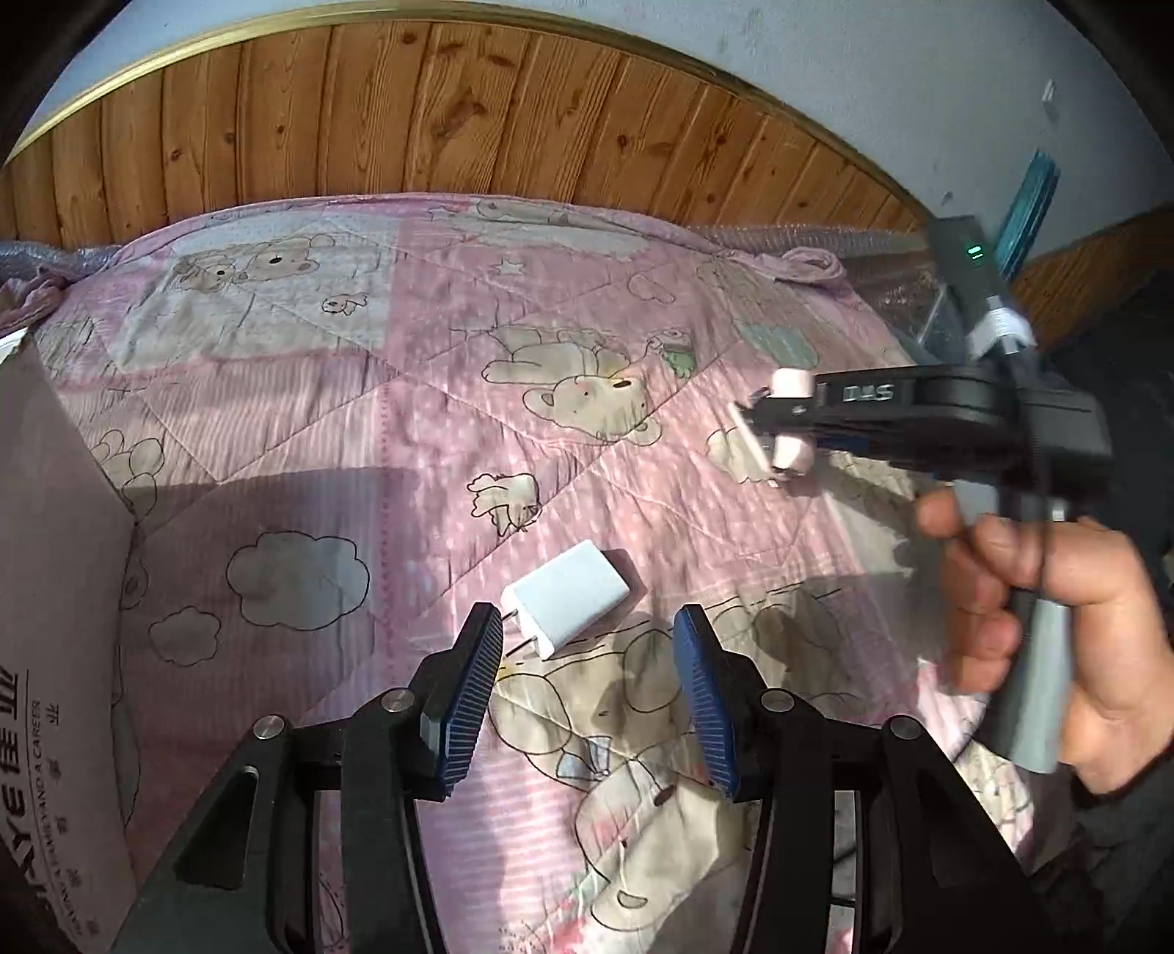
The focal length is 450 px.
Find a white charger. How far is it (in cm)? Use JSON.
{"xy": [560, 597], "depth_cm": 17.2}
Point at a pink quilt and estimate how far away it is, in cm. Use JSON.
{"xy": [352, 415], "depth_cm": 21.3}
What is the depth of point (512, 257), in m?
0.350
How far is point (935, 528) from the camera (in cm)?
14.4
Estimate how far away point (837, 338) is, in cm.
47.0
